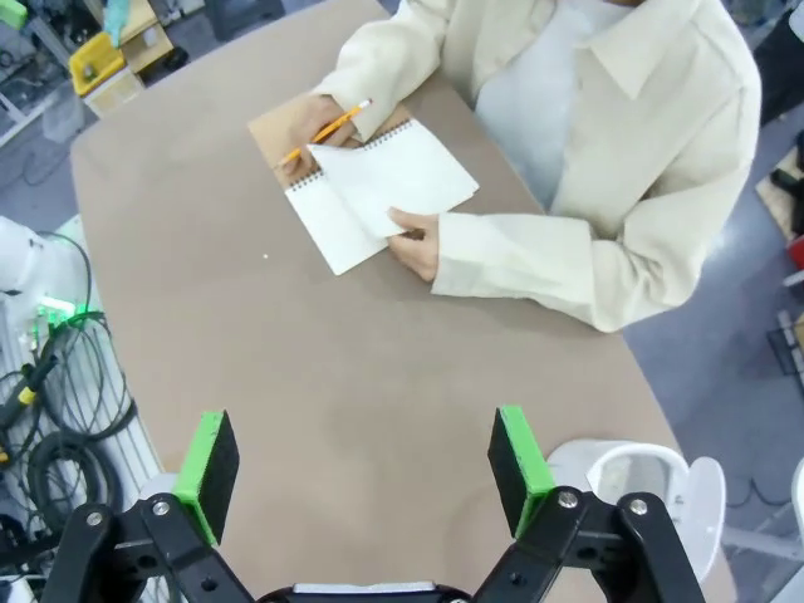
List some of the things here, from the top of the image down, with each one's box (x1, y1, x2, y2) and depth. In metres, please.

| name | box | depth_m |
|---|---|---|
| yellow plastic bin | [69, 33, 144, 117] | 1.418 |
| white trash bin | [548, 440, 726, 583] | 0.351 |

